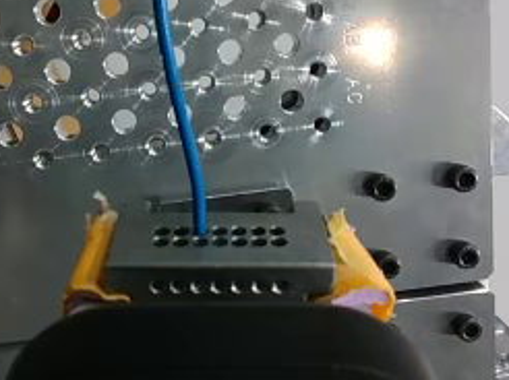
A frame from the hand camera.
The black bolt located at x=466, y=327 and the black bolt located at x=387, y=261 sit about 4.2 cm from each other.
